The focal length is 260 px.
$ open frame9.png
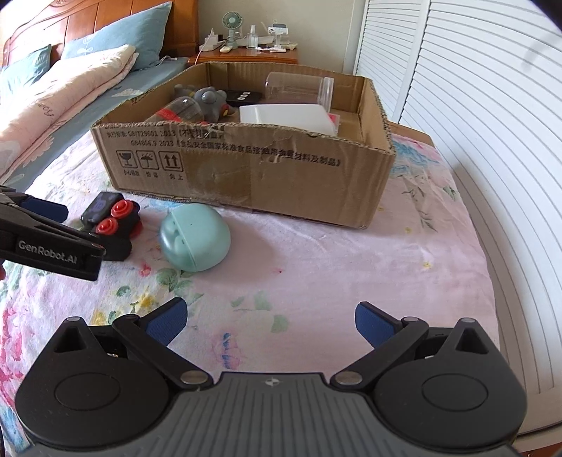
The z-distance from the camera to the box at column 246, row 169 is 18.3 cm.
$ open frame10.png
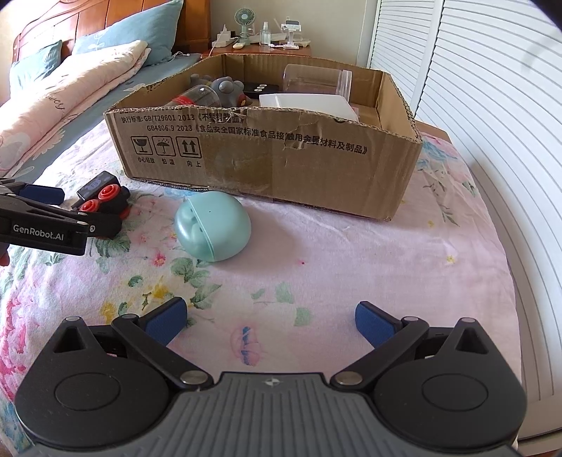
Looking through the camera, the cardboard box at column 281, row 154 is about 17.2 cm away.
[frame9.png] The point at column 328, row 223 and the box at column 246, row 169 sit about 8.1 cm from each other.
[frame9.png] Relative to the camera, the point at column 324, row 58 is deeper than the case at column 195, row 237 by 101.6 cm.
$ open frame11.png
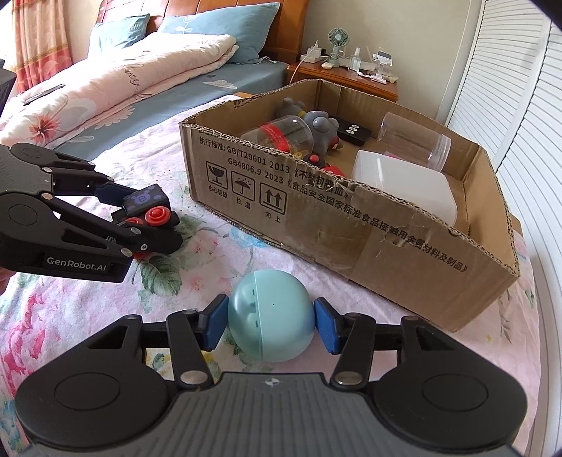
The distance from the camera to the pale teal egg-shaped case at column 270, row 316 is 12.3 cm.
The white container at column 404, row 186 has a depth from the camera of 17.3 cm.
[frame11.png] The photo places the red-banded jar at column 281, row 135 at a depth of 20.5 cm.
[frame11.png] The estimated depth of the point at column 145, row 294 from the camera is 16.5 cm.
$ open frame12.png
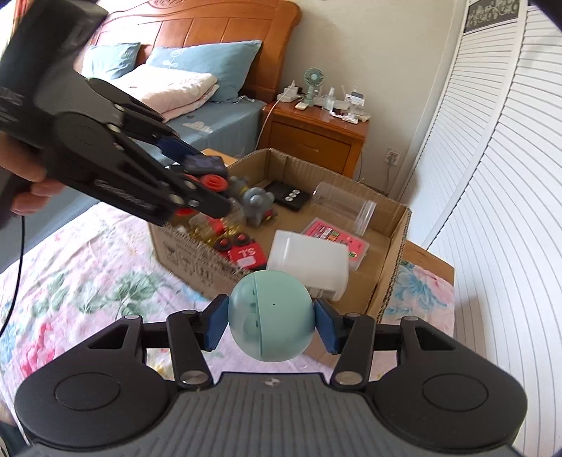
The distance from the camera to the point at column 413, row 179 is 125.1 cm.
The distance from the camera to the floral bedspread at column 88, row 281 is 26.4 cm.
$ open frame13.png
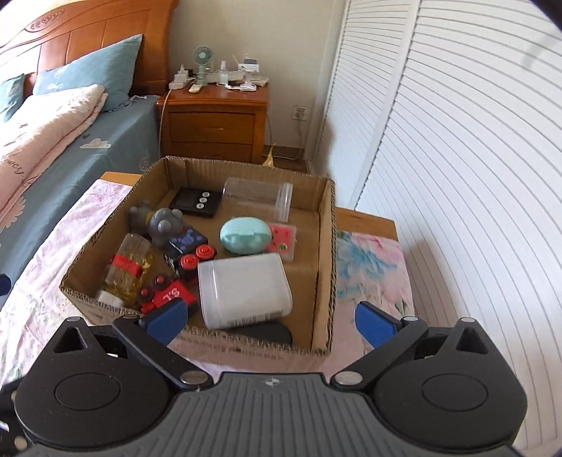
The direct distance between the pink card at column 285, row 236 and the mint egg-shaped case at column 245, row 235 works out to 5.7 cm.
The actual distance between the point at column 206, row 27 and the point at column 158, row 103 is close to 52.3 cm.
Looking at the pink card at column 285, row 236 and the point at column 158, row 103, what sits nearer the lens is the pink card at column 285, row 236.
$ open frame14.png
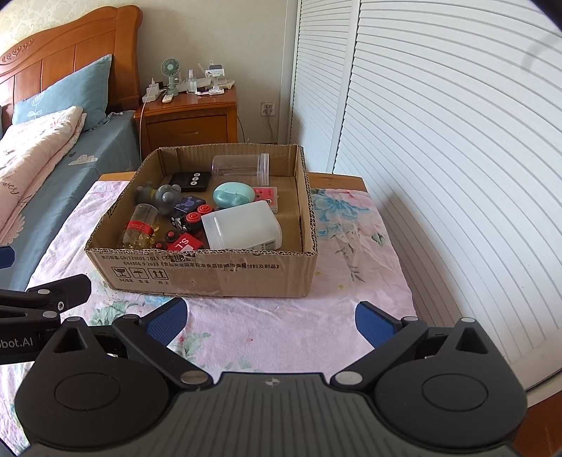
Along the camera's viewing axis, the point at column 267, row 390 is 5.3 cm out.
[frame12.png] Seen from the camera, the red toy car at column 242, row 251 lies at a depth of 28.2 cm.
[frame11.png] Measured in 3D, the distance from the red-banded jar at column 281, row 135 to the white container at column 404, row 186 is 10.6 cm.
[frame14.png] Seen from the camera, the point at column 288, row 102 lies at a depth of 140.2 cm.
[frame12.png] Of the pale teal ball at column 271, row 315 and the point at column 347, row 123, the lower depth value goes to the pale teal ball at column 271, row 315.
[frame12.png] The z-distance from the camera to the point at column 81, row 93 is 10.2 cm.
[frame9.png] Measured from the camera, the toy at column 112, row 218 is 17.4 cm away.
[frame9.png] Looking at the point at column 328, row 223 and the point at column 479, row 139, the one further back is the point at column 479, row 139.
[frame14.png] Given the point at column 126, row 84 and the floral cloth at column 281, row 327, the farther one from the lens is the point at column 126, row 84.
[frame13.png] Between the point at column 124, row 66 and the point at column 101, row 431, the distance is 129.2 cm.
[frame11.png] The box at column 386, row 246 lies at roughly 14.3 cm from the camera.
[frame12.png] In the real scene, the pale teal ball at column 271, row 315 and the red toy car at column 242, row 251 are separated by 16.3 cm, point to point.
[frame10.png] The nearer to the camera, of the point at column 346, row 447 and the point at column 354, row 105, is the point at column 346, row 447.
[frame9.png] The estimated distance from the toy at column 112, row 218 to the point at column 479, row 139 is 53.3 cm.
